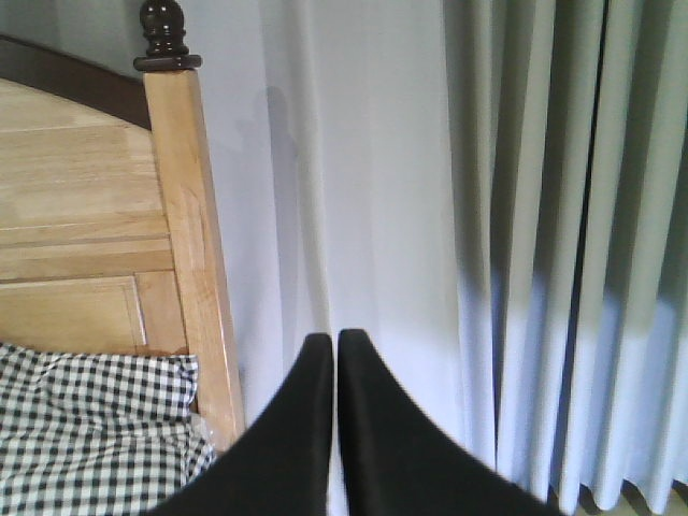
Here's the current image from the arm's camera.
(1) Quick one: depth of the surface at (546, 89) (m)? Round it.
Solution: 0.92 m
(2) the depth at the surface at (475, 304) (m)? Round it.
Solution: 1.05 m
(3) I'd like to know the distance between the surface at (183, 81) and the surface at (475, 304). (Unit: m) Round it.
Solution: 0.67 m
(4) Estimate the distance between the camera and the surface at (493, 70). (Unit: m) Round it.
Solution: 0.93 m
(5) Find which of the surface at (183, 81) and the surface at (388, 176) lies farther from the camera.
Solution: The surface at (388, 176)
